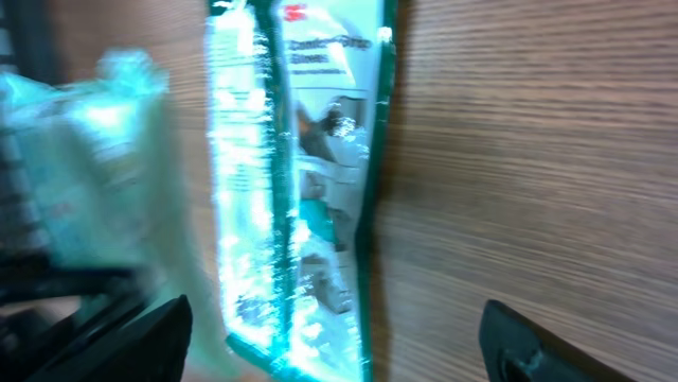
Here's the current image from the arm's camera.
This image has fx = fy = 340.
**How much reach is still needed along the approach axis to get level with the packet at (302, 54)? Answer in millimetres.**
approximately 123 mm

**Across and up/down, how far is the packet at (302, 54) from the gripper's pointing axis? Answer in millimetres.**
18 mm left / 61 mm up

